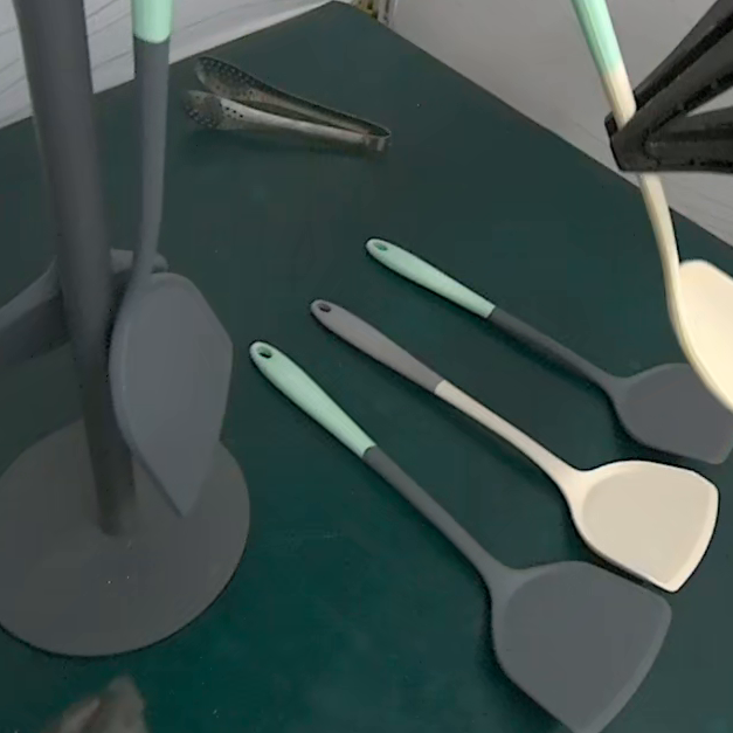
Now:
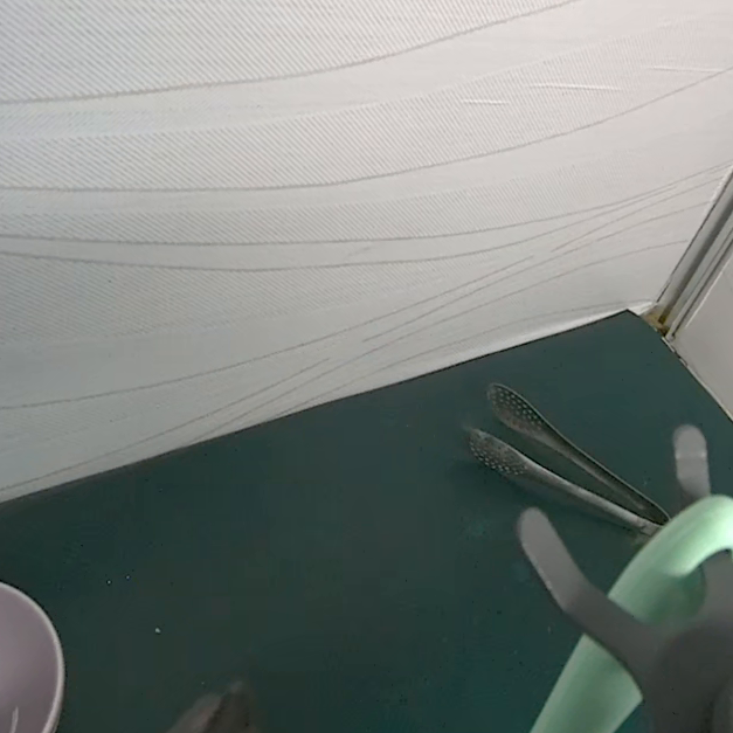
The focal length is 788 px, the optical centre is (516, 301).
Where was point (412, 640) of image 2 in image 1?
[166, 256]
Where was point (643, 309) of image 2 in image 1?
out of view
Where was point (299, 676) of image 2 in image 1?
hidden
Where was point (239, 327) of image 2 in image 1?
out of view
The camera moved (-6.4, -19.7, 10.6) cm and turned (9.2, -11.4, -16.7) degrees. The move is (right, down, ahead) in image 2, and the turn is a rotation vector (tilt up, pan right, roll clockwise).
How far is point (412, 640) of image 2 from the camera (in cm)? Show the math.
Same point in image 1: (166, 256)
Lens distortion: small, but non-square pixels can throw off triangulation
Depth ≈ 51.1 cm
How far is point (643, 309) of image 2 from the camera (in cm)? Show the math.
Same point in image 1: out of view, so can't triangulate
Depth ≈ 84.9 cm
